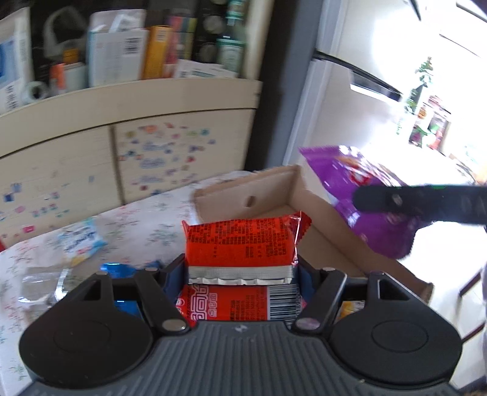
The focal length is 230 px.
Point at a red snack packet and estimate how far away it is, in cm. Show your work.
Pixel: (249, 250)
Endpoints: (185, 256), (296, 247)
Size in pixels = √((296 − 185)² + (256 − 247)²) = 111 px
Real size ≈ 6.5 cm
Distance from the camera = focal length × real size ÷ size in pixels = 230 × 6.5 ÷ 111 = 13.5 cm
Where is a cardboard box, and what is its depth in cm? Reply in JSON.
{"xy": [276, 191], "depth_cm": 36.8}
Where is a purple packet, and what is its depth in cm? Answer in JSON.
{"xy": [342, 169], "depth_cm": 14.4}
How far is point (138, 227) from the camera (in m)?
0.332
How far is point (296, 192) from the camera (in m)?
0.387
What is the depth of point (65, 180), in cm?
27.1
